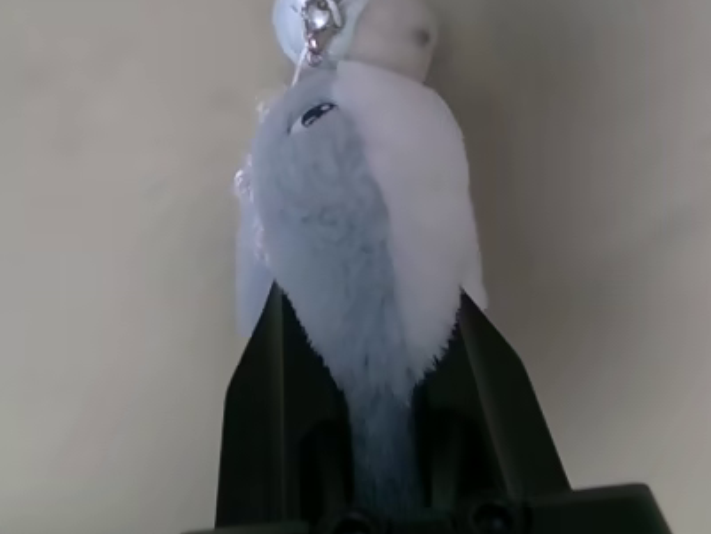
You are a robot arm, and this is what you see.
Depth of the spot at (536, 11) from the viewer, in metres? 0.155 m
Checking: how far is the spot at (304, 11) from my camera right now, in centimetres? 15.0 cm
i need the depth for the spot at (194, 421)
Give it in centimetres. 20.4 cm
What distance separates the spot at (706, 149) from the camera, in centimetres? 16.7 cm
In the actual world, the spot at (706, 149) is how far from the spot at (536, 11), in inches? 2.2 in
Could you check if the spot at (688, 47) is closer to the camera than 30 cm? yes
